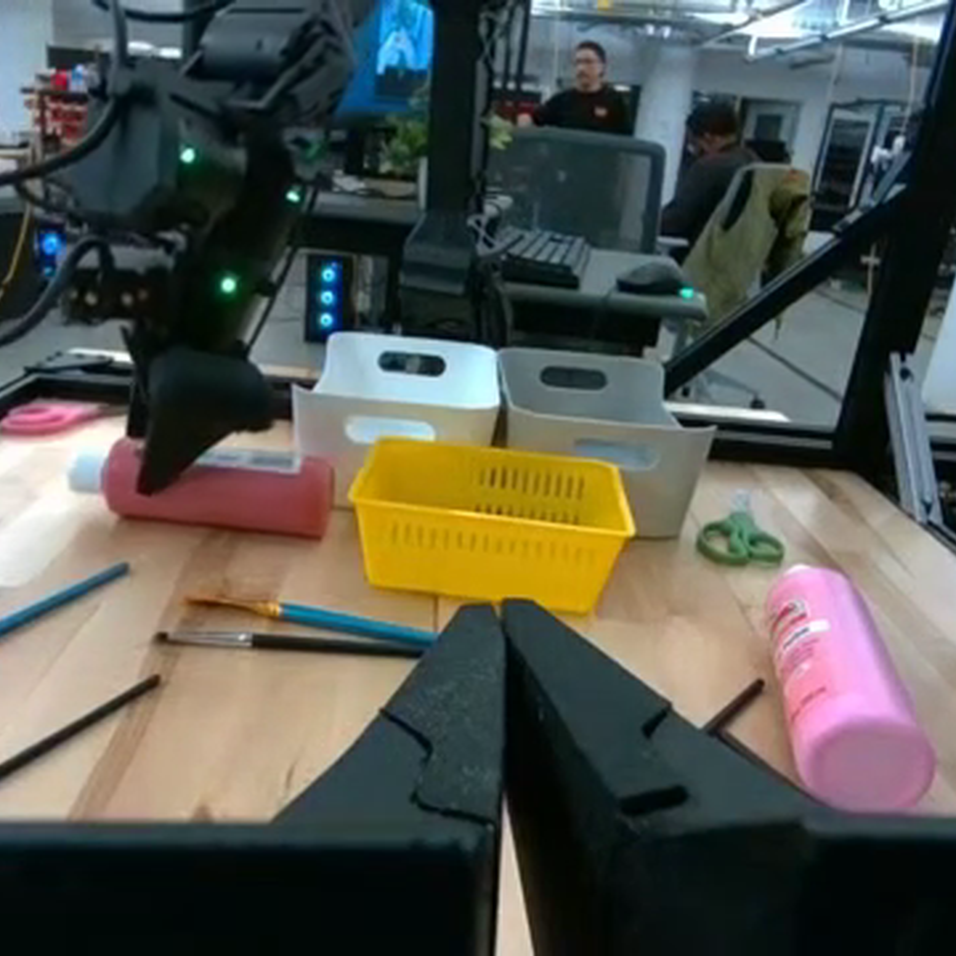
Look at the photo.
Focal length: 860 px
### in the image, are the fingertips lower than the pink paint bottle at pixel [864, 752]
No

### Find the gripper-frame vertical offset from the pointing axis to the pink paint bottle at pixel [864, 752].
151 mm down

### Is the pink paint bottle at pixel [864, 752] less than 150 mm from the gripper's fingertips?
No

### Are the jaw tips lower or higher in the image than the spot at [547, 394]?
Lower

